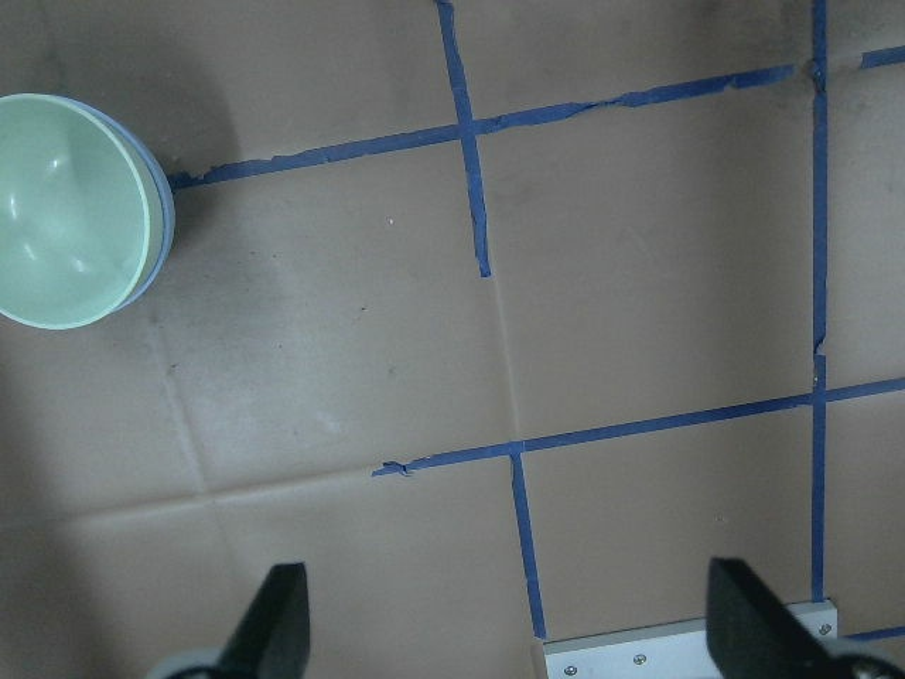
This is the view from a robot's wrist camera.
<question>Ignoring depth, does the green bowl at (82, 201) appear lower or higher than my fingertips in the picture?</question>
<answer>higher</answer>
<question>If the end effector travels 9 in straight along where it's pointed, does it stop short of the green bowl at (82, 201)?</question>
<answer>yes</answer>
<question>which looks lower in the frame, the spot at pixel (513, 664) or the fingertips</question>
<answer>the spot at pixel (513, 664)</answer>
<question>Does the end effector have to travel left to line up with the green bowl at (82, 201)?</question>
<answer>yes</answer>
